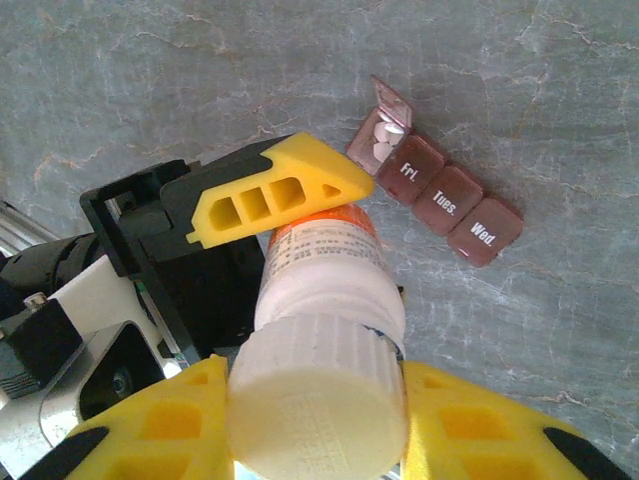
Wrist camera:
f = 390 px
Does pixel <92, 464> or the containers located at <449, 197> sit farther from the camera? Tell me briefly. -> The containers located at <449, 197>, I'd say.
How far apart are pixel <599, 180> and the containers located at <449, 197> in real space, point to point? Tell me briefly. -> Estimated: 79 millimeters.
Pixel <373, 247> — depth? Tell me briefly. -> It's roughly 123 millimeters from the lens.
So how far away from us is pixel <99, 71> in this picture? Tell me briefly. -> 373 millimeters from the camera.
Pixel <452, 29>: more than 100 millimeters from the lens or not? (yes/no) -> Yes.
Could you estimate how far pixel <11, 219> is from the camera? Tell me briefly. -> 591 millimeters.
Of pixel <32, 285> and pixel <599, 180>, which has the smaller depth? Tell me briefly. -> Pixel <32, 285> is closest.
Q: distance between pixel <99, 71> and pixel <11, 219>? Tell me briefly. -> approx 365 millimeters
